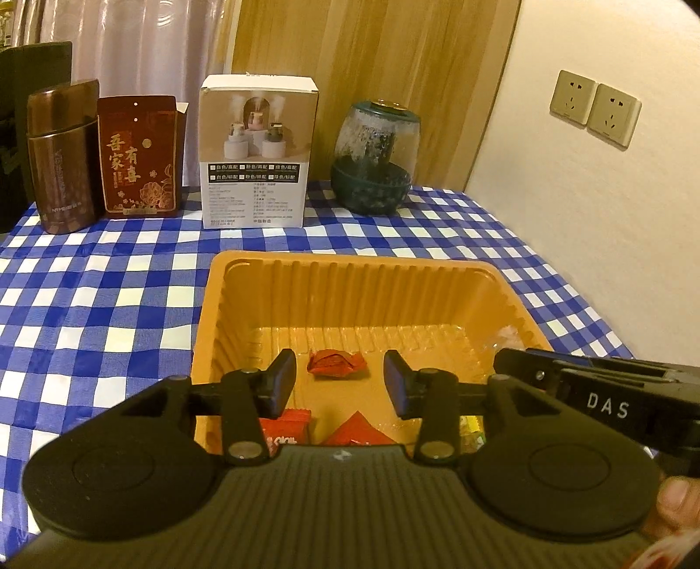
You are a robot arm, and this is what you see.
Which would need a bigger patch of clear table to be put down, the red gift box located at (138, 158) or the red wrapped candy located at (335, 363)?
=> The red gift box
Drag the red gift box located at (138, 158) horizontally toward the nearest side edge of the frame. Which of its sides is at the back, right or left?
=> Right
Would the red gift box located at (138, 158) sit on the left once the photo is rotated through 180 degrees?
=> No
